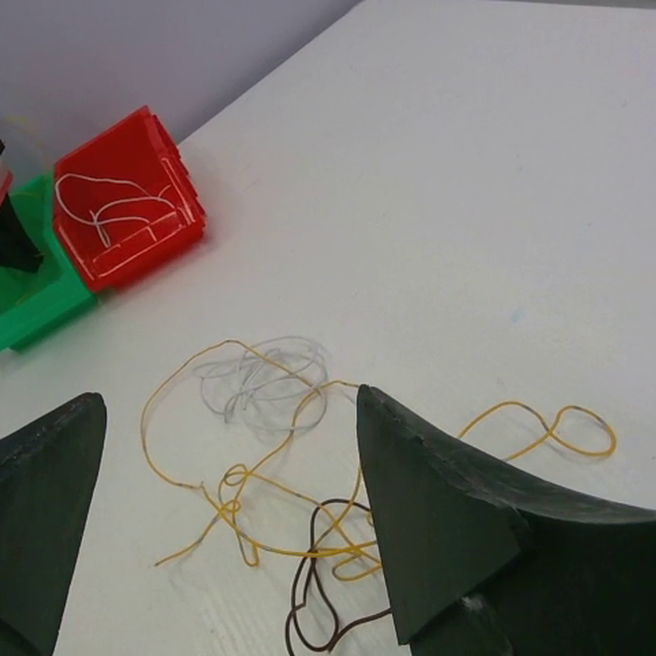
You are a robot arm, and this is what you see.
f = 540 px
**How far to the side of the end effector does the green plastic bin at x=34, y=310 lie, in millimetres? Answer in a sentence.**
The horizontal offset in the image from the tool tip to the green plastic bin at x=34, y=310 is 188 millimetres to the left.

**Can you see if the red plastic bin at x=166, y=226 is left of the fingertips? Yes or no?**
Yes

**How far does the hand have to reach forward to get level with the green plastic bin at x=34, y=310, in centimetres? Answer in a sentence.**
For the fingertips to be even with the green plastic bin at x=34, y=310, the arm must advance 24.8 centimetres.

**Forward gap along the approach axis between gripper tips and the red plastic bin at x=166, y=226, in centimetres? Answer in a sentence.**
The forward distance from the fingertips along the approach axis to the red plastic bin at x=166, y=226 is 29.4 centimetres.

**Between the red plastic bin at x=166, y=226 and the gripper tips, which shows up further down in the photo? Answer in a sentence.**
In the photo, the gripper tips appear further down.

